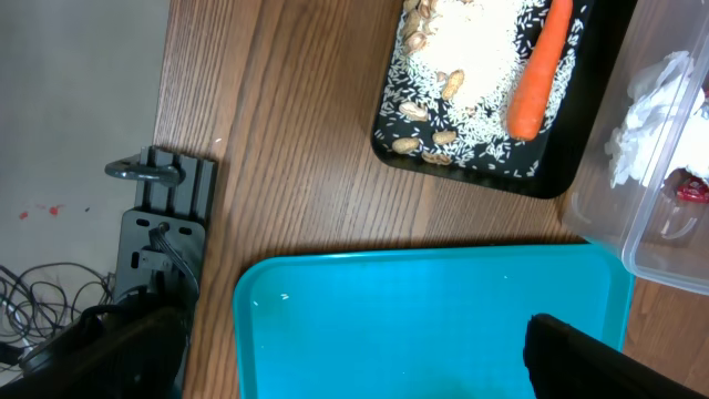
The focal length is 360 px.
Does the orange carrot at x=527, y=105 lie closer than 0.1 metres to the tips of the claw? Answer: No
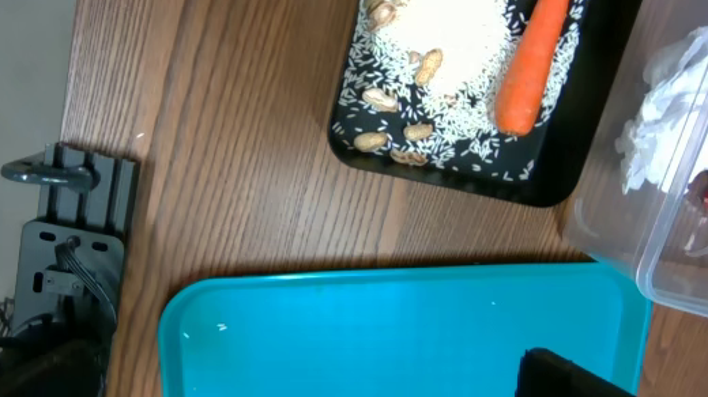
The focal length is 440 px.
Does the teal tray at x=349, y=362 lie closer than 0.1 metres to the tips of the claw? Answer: No
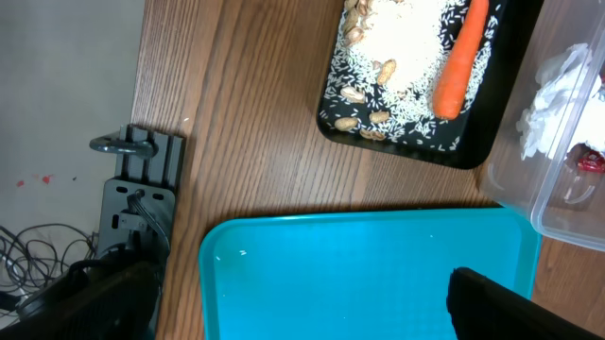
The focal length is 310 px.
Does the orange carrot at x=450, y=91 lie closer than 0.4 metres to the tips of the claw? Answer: Yes
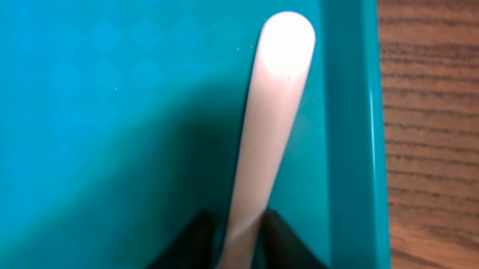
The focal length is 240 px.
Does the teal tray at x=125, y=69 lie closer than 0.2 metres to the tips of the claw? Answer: Yes
